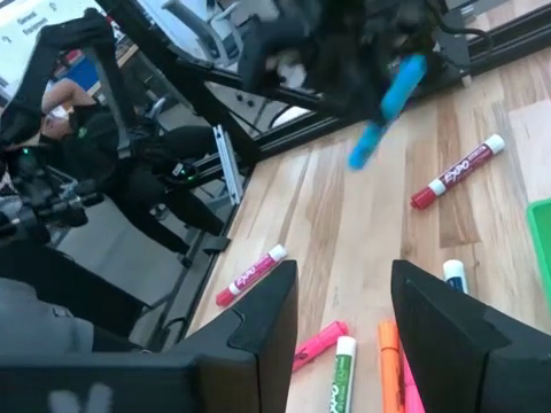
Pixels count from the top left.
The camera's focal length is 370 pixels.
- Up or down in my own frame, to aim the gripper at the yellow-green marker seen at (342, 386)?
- In the gripper frame, pointing straight at the yellow-green marker seen at (342, 386) requires the gripper to move down.
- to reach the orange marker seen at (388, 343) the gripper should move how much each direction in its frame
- Approximately 60 mm right, 174 mm down and 172 mm forward.
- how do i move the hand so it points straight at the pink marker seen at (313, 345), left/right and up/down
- Move the gripper 6 mm left and 207 mm down.
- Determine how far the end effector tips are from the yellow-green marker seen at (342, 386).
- The fingertips are 260 mm from the yellow-green marker seen at (342, 386).
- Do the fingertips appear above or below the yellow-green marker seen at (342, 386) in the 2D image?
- In the 2D image, the fingertips are above the yellow-green marker seen at (342, 386).
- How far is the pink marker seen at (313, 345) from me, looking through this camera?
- It's about 377 mm away.
